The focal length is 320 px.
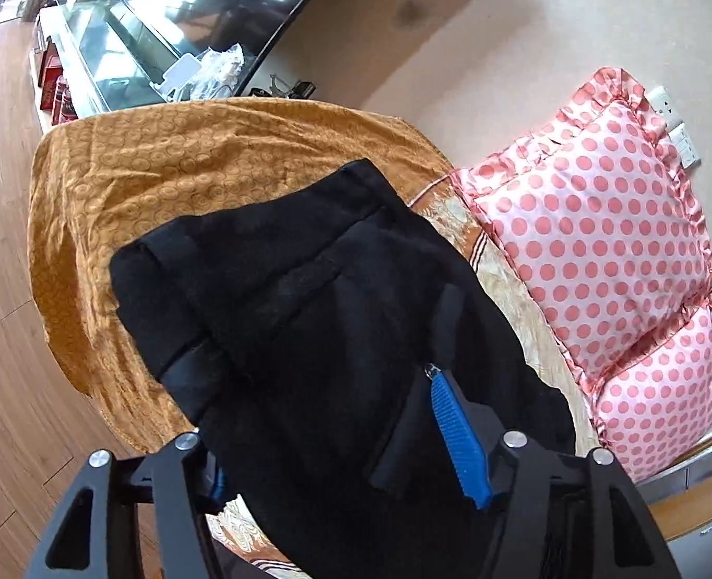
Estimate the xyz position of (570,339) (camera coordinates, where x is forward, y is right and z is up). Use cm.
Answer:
(47.2, 38.2, -8.6)

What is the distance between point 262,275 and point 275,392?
0.043 m

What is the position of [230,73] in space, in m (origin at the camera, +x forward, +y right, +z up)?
(0.474, -0.236, 0.412)

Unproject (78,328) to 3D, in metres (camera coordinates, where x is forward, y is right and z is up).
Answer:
(0.186, -0.225, -0.029)

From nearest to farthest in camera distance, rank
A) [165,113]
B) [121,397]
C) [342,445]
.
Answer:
[342,445], [165,113], [121,397]

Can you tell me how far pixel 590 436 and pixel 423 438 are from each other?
549mm

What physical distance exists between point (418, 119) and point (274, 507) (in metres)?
0.674

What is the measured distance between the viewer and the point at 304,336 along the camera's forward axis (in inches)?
4.28

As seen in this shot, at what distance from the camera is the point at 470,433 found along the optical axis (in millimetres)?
77

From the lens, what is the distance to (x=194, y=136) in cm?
16.4

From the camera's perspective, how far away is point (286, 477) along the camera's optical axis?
7.7 centimetres

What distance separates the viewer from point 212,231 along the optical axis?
0.359 ft

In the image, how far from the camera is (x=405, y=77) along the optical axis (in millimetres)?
555

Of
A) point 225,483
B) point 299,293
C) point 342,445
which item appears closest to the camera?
point 225,483

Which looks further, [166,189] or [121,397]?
[121,397]

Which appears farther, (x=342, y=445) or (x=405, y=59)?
(x=405, y=59)

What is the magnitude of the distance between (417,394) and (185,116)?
0.211m

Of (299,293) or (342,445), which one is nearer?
(342,445)

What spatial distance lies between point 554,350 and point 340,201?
1.508 feet

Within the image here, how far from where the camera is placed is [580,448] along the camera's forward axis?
0.365 meters

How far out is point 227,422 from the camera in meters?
0.076

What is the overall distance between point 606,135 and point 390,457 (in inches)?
23.39

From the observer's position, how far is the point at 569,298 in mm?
454
